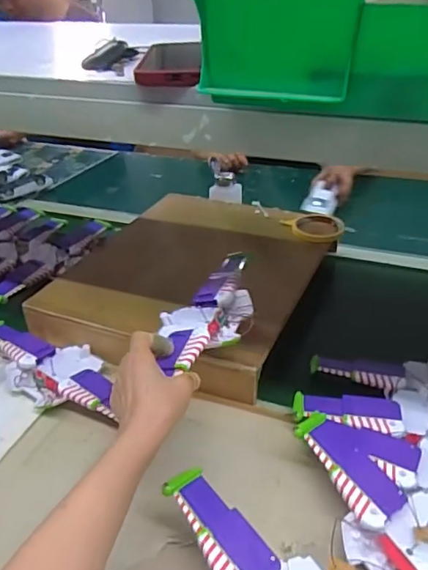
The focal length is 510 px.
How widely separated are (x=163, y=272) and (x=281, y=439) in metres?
0.31

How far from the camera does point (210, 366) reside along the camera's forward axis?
0.62m

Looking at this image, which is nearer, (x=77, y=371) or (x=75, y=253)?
(x=77, y=371)

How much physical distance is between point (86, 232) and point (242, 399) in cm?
53.4

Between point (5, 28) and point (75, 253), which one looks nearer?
point (75, 253)

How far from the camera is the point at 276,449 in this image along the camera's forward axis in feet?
1.89

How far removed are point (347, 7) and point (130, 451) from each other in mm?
360

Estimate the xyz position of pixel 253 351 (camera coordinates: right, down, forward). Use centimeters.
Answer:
(4.8, 8.1, 61.9)

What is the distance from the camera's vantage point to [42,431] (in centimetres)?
59.9

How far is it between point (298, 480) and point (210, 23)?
43.6cm

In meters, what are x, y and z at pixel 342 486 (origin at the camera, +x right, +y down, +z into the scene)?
(0.122, 0.191, 0.476)

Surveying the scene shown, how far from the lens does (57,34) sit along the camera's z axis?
4.501 ft

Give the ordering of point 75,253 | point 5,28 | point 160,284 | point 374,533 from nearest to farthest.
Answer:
1. point 374,533
2. point 160,284
3. point 75,253
4. point 5,28

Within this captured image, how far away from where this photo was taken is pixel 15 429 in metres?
0.60

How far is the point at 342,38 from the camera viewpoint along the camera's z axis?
1.184 ft

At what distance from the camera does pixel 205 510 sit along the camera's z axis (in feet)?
1.45

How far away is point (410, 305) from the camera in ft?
3.20

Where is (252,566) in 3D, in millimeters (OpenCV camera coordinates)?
(32, 232, 408)

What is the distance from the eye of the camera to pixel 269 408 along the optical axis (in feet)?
2.06

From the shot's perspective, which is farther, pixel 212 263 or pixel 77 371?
pixel 212 263

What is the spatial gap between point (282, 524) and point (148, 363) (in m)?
0.20

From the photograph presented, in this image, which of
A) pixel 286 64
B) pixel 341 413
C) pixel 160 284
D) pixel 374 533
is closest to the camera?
pixel 286 64

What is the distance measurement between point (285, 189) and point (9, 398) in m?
0.87
